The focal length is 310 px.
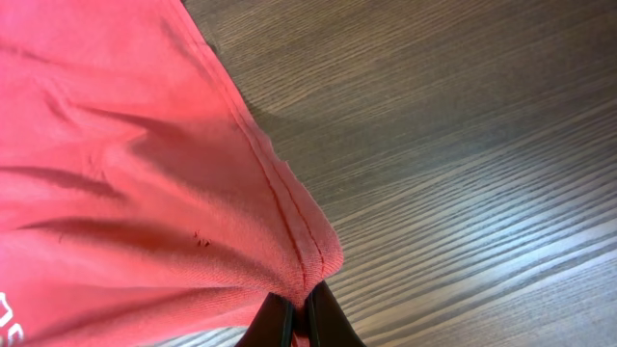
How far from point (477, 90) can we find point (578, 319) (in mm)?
253

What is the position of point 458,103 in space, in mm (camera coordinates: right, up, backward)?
(142, 64, -289)

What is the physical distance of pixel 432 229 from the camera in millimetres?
304

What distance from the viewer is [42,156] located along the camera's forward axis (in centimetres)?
30.4

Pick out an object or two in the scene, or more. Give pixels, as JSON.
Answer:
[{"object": "stitched hem", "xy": [288, 231]}]

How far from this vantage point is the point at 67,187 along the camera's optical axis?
0.300m

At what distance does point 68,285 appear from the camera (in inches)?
11.69

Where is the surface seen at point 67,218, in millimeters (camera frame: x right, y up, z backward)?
(-228, -44, -296)

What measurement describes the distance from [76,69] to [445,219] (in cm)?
38.0

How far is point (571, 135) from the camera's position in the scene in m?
0.290

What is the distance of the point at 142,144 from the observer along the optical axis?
292 mm

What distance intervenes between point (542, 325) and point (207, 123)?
388 millimetres

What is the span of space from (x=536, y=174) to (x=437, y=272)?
0.132 m

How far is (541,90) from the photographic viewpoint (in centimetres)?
28.6

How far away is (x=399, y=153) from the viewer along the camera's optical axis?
296mm

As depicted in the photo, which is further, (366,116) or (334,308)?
(366,116)
